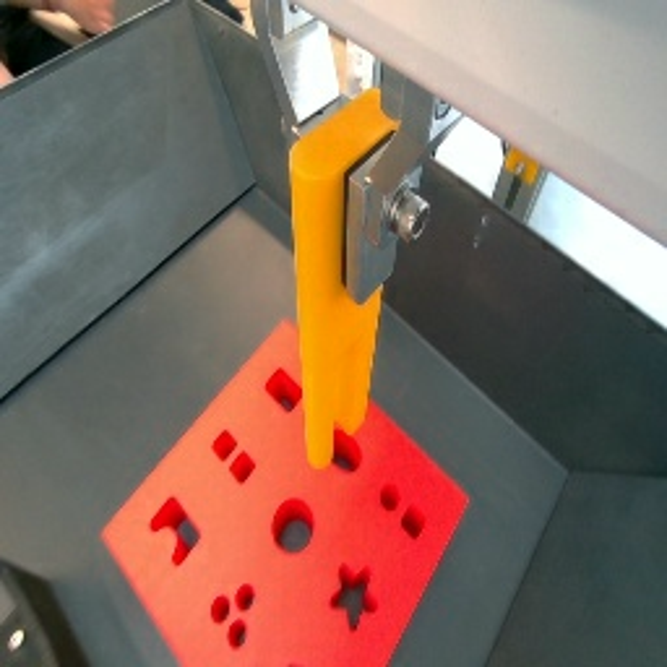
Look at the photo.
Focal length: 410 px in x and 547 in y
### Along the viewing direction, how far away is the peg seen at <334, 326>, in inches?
6.4in

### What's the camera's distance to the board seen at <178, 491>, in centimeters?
36.4cm

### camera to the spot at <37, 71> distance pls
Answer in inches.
18.4in

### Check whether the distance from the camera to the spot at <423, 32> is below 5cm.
nope

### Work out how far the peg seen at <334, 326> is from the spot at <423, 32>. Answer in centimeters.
9.6cm

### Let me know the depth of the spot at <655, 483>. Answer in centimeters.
36.6cm

